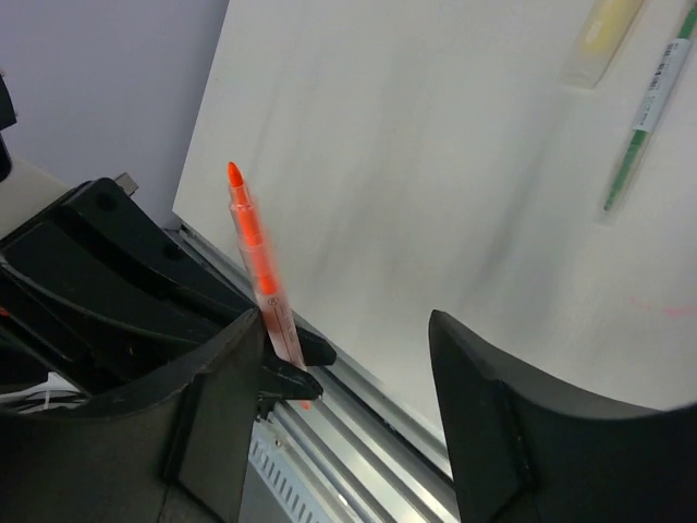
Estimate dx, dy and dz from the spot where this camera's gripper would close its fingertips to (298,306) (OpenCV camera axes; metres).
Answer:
(-0.052, 0.021, 0.274)

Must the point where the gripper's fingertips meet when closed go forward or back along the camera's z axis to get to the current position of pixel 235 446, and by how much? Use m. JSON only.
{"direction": "back", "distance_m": 0.038}

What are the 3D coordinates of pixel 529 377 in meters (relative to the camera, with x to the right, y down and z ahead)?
(0.037, 0.023, 0.088)

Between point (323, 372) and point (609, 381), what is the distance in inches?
9.25

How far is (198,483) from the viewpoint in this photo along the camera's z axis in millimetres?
85

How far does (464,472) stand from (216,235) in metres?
0.503

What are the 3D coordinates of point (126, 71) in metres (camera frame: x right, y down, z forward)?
(-0.318, -0.274, 0.593)

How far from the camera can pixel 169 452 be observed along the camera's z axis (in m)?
0.072

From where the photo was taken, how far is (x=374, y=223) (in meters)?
0.366

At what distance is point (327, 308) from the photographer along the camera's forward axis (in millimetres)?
395

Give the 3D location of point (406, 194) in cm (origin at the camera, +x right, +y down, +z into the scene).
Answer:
(4.3, -5.8, 34.4)

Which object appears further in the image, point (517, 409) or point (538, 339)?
point (538, 339)

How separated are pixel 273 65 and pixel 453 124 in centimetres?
28.4

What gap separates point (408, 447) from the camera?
0.324 metres

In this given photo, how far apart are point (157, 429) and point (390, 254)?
11.45 inches

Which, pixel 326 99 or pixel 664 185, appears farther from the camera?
pixel 326 99

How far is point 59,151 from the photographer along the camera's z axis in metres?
0.578

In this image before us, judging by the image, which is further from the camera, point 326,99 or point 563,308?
point 326,99

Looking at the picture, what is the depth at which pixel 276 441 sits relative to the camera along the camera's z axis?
42.3cm

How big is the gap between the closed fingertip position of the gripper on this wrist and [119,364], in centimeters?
9.6

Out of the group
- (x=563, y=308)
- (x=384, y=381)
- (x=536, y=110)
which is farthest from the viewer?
(x=384, y=381)

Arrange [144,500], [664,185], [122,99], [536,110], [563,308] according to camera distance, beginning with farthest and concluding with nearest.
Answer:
1. [122,99]
2. [536,110]
3. [563,308]
4. [664,185]
5. [144,500]

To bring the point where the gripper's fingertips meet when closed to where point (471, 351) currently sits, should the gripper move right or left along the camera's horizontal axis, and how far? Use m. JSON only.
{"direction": "right", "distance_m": 0.031}

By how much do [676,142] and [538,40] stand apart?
11.3 cm

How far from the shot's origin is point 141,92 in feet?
2.015

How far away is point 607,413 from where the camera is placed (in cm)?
6.3

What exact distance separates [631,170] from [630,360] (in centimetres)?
10.4
